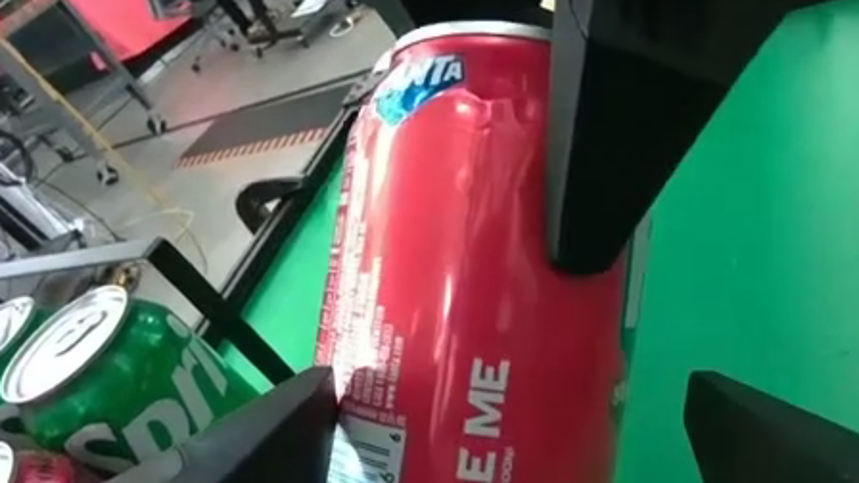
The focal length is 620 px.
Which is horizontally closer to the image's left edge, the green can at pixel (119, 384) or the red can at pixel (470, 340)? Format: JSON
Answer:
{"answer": "the green can"}
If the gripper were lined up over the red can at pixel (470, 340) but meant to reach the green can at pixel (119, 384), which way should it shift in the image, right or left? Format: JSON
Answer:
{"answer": "left"}
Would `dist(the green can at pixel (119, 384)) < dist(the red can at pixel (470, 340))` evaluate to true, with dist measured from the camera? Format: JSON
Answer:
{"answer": "no"}
